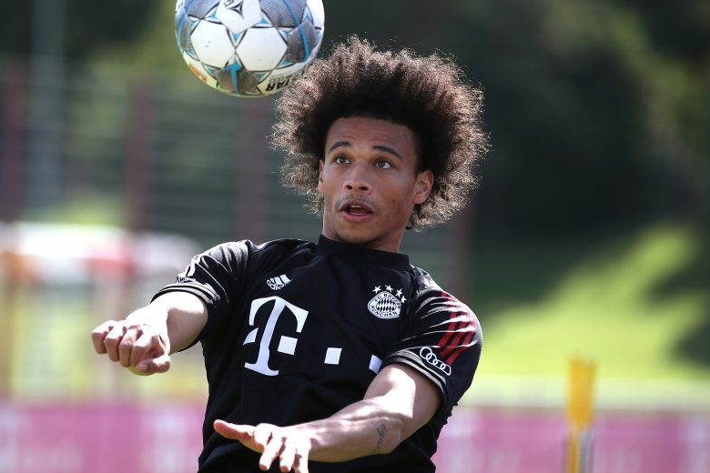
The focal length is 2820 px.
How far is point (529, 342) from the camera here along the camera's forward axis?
236 feet

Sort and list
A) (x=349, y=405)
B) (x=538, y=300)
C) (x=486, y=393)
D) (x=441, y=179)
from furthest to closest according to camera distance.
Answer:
(x=538, y=300) → (x=486, y=393) → (x=441, y=179) → (x=349, y=405)

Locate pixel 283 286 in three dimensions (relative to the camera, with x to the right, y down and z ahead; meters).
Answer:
(-0.22, 0.15, 8.76)

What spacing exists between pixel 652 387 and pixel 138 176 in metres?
25.3

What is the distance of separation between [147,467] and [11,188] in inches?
188

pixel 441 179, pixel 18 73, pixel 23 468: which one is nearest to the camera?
pixel 441 179

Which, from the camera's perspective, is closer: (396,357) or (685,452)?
(396,357)

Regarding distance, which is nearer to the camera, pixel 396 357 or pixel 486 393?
pixel 396 357

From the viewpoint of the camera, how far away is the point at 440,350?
8.48m

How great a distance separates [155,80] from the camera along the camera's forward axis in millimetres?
37091

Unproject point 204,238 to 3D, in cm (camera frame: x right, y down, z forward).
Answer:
(-204, 3, 3821)

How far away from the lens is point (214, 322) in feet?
28.4

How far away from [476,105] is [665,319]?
62134 millimetres

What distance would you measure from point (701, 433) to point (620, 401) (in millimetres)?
6484

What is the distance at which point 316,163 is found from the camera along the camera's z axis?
388 inches

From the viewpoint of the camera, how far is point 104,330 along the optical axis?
7.55 metres

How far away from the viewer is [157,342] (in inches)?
302

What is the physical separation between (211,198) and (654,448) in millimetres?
6738

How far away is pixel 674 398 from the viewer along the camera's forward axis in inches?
1899

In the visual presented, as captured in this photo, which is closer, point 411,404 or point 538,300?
point 411,404

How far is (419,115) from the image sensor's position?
364 inches

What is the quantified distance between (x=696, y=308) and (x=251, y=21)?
206 ft

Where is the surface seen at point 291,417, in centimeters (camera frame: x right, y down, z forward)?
(-19, 53, 830)
